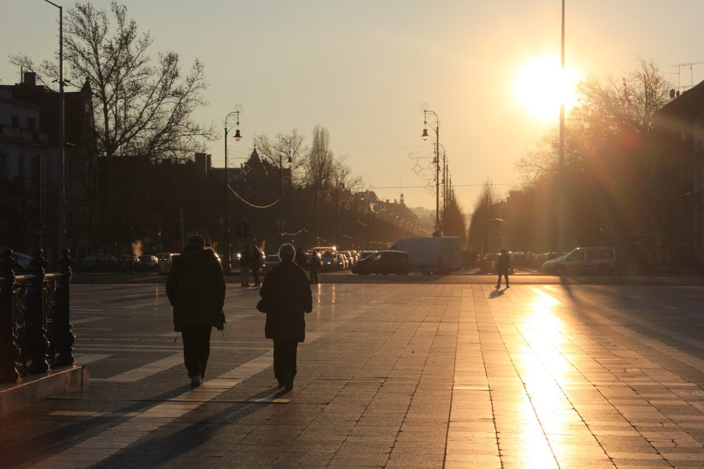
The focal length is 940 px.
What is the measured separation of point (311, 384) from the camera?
10750mm

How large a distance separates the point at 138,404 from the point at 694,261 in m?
60.2

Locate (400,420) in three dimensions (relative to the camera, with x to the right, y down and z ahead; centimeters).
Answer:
(44, 167, 848)

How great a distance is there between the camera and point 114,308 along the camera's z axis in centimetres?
2489

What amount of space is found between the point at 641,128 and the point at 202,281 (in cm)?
5724

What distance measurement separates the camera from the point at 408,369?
1216 cm

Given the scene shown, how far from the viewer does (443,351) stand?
1438cm

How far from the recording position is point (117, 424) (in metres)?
8.27

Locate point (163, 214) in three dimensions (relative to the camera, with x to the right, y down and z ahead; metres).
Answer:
(-15.73, -1.69, 78.75)

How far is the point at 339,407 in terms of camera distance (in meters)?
9.19

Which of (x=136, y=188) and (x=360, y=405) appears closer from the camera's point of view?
(x=360, y=405)

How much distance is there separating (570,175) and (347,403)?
62.8 meters

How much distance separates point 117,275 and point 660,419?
48282 mm

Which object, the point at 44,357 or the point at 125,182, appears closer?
the point at 44,357

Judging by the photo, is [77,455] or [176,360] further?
[176,360]

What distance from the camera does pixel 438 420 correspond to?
27.8 feet

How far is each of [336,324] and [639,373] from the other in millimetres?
8634

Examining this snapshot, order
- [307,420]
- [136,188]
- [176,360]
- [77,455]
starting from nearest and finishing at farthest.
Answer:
[77,455]
[307,420]
[176,360]
[136,188]

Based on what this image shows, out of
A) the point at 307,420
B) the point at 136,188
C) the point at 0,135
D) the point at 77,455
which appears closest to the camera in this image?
the point at 77,455

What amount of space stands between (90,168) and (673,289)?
36863mm

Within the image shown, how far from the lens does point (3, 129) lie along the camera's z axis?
69562 millimetres

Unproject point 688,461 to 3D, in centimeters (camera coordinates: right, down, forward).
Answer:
(245, 165, 688)

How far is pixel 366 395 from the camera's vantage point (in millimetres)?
9938
